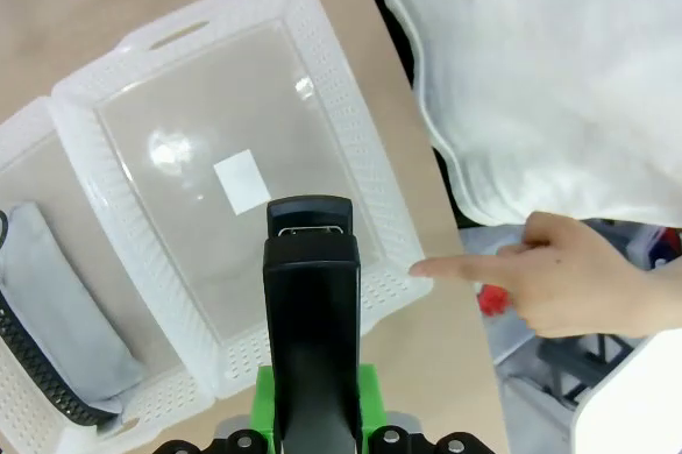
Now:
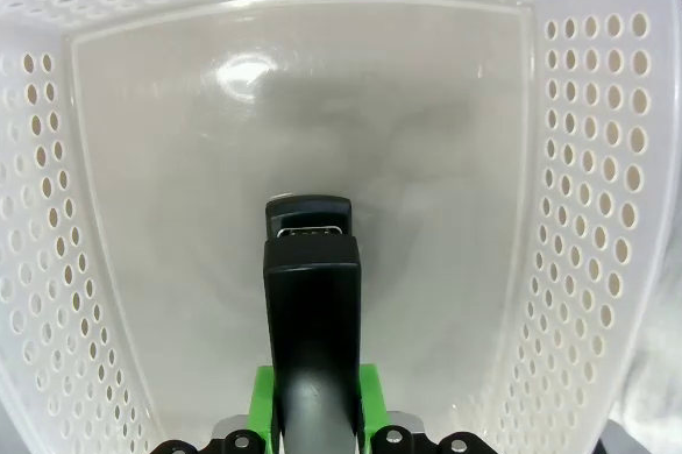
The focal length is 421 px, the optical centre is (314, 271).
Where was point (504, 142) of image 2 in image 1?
[292, 80]
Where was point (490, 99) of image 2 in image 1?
[278, 66]
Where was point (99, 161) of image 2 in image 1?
[127, 155]
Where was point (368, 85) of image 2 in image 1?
[226, 83]
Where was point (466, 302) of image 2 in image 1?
[312, 155]
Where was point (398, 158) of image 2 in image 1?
[250, 106]
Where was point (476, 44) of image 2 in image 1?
[262, 48]
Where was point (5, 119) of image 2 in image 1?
[90, 137]
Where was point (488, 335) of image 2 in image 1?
[334, 168]
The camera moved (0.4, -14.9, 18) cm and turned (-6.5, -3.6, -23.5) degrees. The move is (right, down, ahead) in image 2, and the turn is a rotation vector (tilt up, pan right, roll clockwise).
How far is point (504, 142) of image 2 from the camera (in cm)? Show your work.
Match in image 1: (292, 80)
Lens distortion: too large to triangulate
Depth ≈ 15.3 cm
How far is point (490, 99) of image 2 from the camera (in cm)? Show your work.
Match in image 1: (278, 66)
Lens distortion: too large to triangulate
Depth ≈ 14.5 cm
